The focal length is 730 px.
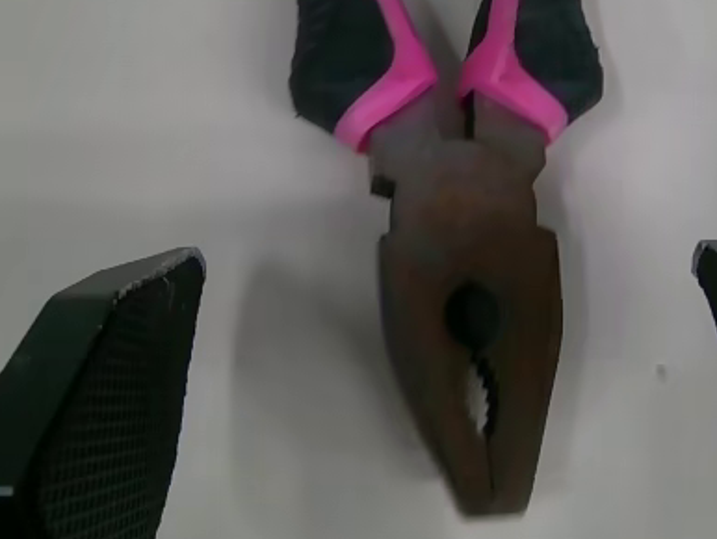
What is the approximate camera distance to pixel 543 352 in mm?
99

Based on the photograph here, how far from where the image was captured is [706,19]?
12.3 centimetres

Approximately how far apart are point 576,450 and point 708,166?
2.03 inches

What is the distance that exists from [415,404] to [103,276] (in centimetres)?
4.4

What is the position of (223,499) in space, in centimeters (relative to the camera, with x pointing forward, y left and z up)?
(10.7, 1.9, -3.2)

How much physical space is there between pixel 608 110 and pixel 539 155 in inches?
0.91

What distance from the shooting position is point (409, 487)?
10.8 centimetres

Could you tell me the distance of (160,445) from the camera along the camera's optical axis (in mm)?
85

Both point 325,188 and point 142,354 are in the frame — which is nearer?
point 142,354

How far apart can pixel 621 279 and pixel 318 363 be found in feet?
0.16

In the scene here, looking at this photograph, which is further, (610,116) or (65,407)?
(610,116)

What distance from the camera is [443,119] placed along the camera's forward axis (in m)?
0.11

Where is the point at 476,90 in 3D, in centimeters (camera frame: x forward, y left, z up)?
(10.8, -1.8, 2.7)

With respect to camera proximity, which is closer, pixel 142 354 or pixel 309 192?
pixel 142 354

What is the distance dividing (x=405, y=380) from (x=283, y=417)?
0.02 meters

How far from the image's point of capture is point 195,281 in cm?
10.1

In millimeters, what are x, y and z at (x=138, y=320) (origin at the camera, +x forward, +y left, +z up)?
(78, 23, -5)

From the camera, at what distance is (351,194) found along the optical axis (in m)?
0.12

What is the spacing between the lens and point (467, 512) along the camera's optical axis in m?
0.10

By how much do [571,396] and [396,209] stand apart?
1.54 inches

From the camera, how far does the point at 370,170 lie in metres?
0.11
